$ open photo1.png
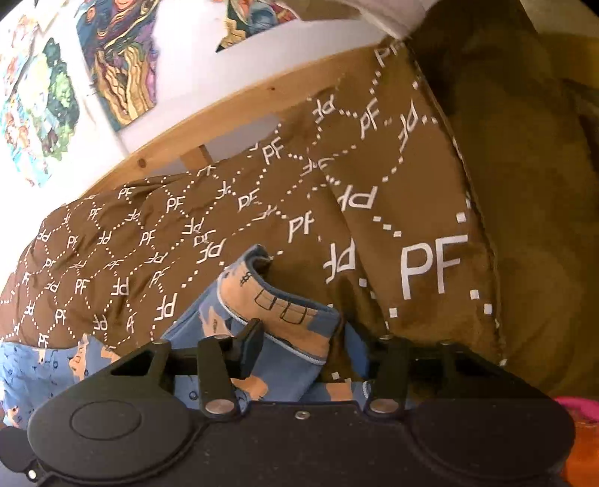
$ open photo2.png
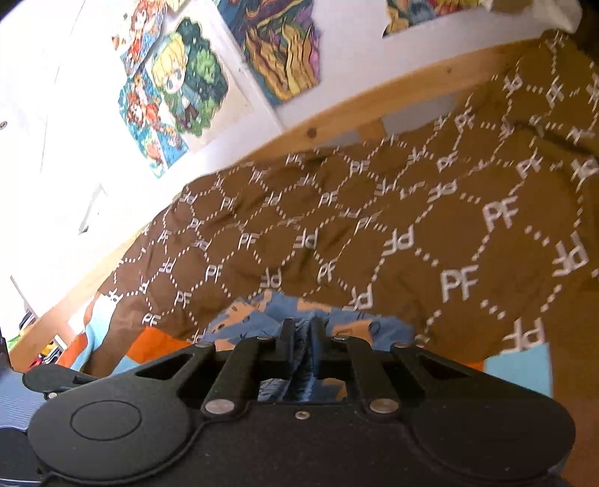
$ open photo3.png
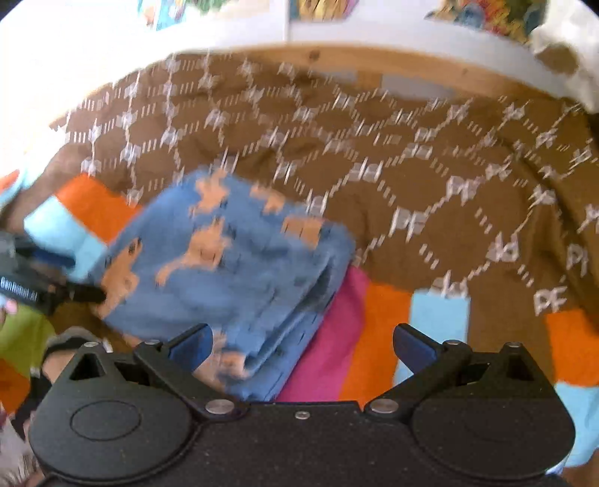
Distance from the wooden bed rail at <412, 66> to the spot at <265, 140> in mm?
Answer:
My estimate is 302 mm.
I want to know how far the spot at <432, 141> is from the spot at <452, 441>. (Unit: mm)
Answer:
About 391 mm apart.
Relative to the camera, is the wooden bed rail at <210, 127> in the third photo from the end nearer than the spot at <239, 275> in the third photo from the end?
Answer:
No.
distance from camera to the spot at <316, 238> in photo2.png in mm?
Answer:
I'd say 363 mm.
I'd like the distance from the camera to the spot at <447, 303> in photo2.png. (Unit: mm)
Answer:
That's 197 mm.
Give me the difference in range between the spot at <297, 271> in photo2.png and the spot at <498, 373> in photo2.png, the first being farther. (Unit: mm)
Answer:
Looks like 219 mm.
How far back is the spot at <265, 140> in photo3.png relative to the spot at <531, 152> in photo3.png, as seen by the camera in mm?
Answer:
120 mm behind.
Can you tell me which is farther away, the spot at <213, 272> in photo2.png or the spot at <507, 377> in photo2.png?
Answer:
The spot at <213, 272> in photo2.png sits farther back.
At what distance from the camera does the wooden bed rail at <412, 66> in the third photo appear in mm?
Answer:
It's roughly 379 mm from the lens.
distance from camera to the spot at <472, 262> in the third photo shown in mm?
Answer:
The spot at <472, 262> in the third photo shown sits about 214 mm away.
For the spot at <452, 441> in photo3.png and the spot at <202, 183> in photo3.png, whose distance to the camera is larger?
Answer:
The farther one is the spot at <202, 183> in photo3.png.
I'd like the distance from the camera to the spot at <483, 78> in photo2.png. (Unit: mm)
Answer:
Looks like 295 mm.
